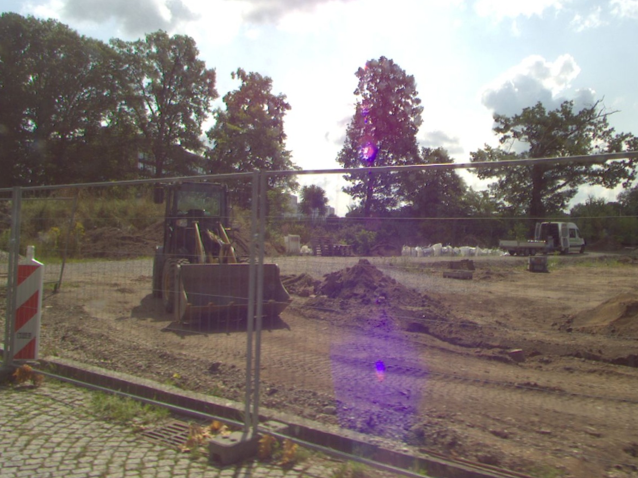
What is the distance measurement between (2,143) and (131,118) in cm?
1794

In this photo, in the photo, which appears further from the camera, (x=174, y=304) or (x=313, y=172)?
(x=174, y=304)

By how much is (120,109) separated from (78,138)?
22.5 feet

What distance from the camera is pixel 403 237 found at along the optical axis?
50.3m

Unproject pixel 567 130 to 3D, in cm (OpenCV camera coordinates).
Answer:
(2991, -1257, 6163)

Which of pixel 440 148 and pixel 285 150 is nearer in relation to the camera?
pixel 440 148

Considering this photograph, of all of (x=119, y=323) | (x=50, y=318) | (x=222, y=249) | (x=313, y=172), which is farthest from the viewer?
(x=222, y=249)

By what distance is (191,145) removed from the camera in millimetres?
66200

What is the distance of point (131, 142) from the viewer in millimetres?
68214

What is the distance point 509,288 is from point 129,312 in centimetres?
1472

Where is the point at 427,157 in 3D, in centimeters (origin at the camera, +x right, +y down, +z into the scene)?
(1177, -853, 5672)

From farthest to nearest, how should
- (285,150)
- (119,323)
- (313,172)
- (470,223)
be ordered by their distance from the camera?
1. (285,150)
2. (470,223)
3. (119,323)
4. (313,172)

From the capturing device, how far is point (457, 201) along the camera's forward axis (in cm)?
5257

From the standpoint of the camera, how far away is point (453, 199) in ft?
173

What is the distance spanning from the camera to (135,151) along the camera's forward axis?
8039 centimetres

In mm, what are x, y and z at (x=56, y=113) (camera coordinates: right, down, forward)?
(-31600, -14694, 67775)

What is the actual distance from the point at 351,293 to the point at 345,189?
5511cm

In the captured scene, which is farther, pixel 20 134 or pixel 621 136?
pixel 20 134

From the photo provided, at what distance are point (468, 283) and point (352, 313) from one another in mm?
11637

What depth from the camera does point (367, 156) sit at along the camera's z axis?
6529cm

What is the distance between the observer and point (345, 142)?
65423 millimetres

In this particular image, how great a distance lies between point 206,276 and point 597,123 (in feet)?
202

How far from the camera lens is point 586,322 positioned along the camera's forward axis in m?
11.4
